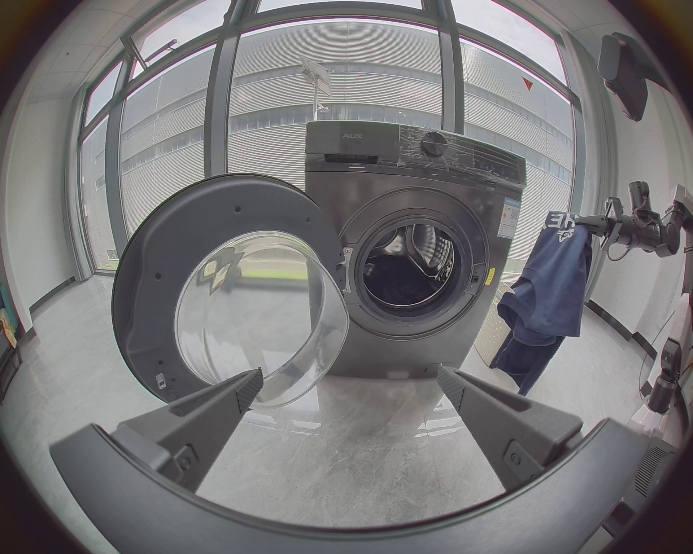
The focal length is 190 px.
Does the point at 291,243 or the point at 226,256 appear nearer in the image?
the point at 226,256

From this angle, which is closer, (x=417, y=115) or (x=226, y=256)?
(x=226, y=256)

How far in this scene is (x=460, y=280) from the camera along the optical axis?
48.8cm

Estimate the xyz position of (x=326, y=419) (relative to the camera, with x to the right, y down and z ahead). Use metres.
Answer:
(-0.065, 0.476, 0.531)

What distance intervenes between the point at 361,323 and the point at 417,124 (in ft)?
3.849

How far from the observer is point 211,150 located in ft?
2.791

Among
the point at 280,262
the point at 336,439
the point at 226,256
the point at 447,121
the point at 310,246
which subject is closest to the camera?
the point at 226,256

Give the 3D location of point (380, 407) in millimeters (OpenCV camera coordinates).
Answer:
(119, 463, 574)

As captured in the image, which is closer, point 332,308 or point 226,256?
point 226,256

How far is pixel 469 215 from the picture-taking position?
0.409 metres

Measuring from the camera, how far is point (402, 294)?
65.5 cm

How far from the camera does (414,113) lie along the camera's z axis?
0.863m

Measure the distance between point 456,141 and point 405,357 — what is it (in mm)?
666

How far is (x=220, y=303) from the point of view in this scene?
0.705ft

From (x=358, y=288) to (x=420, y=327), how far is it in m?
0.244

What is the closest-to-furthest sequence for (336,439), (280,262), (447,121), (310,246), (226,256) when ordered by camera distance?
(226,256) < (280,262) < (310,246) < (336,439) < (447,121)

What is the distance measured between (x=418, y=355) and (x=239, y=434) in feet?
2.177

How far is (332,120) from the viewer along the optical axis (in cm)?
34.2

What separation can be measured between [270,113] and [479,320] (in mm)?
1537

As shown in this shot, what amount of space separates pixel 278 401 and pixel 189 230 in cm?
27.6

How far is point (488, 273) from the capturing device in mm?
465

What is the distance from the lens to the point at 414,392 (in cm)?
62.5

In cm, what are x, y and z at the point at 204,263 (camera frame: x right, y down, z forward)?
(-17.8, -1.7, 20.0)
